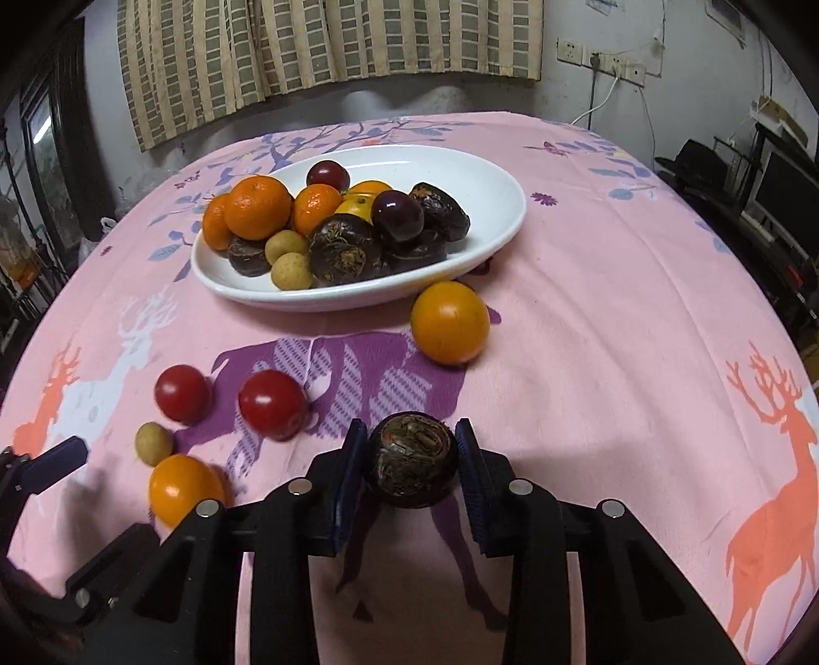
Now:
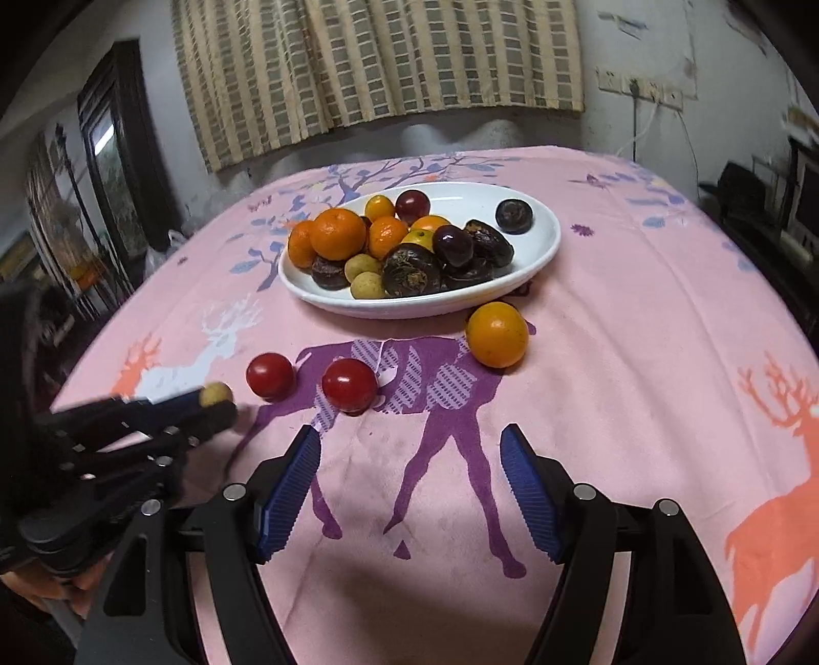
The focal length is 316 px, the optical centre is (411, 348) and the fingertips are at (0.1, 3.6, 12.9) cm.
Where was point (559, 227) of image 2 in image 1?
[523, 196]
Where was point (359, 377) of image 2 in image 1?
[281, 395]
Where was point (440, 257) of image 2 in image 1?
[381, 230]
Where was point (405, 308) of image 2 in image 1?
[336, 298]
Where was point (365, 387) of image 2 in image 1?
[290, 407]
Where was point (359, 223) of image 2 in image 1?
[282, 193]
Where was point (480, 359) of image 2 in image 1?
[432, 356]
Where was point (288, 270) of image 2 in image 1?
[202, 255]
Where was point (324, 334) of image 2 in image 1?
[243, 333]
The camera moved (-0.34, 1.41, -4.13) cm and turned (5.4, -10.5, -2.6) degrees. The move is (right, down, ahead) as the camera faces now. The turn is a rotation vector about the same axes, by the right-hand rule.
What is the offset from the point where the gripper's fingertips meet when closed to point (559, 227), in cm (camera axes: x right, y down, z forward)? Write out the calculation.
In image 1: (523, 196)
Lens distortion: too large to triangulate
Depth by eye ≈ 22.5 cm
Right of the camera ≈ 12.1 cm
Down from the camera ≈ -9.9 cm
Offset = (right, down, depth) - fingertips = (12.1, -9.9, 22.5) - (0.1, 3.6, 12.9) = (12.0, -13.5, 9.6) cm
Between the fingers? no
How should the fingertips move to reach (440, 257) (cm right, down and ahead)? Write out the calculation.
In image 1: (381, 230)
Lens distortion: small
With the camera's turn undone = (381, 230) rotated by (-5.4, 10.5, 2.6) degrees = (444, 263)
Shift in y = 263 - 257 = 6 px, too small to triangulate
Depth by eye ≈ 20.1 cm
Right of the camera ≈ 1.9 cm
Down from the camera ≈ -6.0 cm
Offset = (right, down, depth) - fingertips = (1.9, -6.0, 20.1) - (0.1, 3.6, 12.9) = (1.8, -9.6, 7.2) cm
Between the fingers? no
